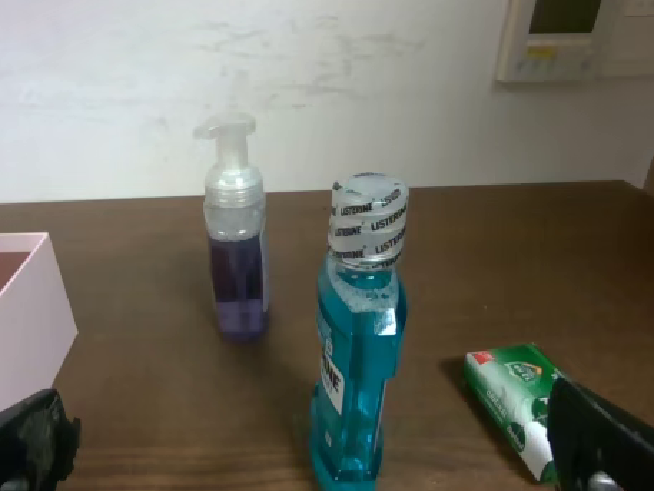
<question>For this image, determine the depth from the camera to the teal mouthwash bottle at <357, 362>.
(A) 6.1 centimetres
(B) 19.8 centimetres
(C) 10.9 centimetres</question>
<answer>(B)</answer>
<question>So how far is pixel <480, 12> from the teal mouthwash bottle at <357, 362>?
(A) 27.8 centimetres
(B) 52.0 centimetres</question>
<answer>(B)</answer>
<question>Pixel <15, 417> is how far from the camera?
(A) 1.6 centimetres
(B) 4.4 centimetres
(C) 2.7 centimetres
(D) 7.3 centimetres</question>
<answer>(D)</answer>
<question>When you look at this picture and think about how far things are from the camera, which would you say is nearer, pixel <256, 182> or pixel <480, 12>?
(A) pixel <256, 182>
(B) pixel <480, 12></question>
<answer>(A)</answer>
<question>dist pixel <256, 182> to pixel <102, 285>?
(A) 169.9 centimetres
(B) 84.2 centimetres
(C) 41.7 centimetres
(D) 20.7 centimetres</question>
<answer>(D)</answer>
